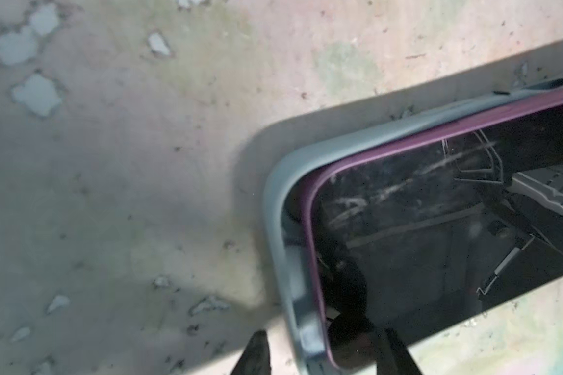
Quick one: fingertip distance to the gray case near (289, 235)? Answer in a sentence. The gray case lies roughly 3.5 cm from the fingertips.
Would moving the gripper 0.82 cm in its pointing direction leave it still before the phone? Yes
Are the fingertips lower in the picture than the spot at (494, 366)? No.
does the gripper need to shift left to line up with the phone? No
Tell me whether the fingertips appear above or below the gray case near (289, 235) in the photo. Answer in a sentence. In the photo, the fingertips are below the gray case near (289, 235).
